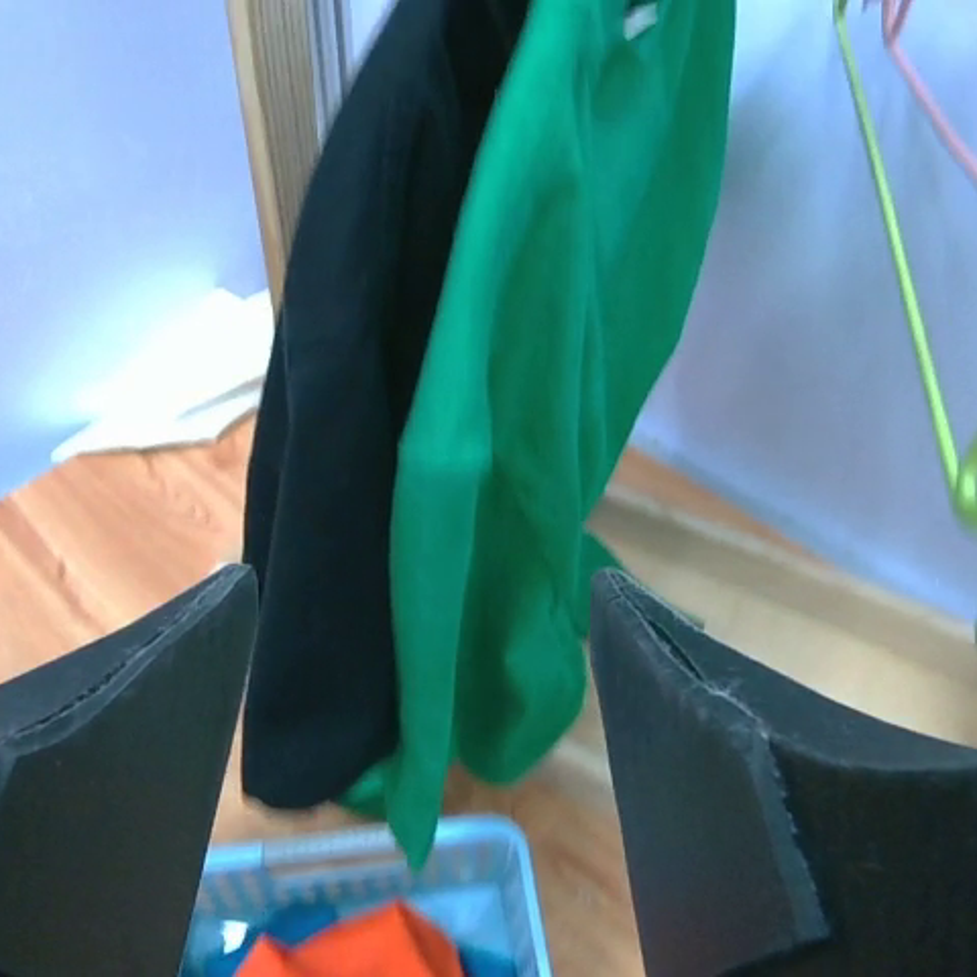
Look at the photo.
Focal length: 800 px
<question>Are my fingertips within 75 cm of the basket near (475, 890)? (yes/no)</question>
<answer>yes</answer>
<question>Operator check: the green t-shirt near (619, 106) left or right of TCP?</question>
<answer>right</answer>
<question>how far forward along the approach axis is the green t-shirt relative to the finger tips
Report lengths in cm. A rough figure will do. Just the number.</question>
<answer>25</answer>
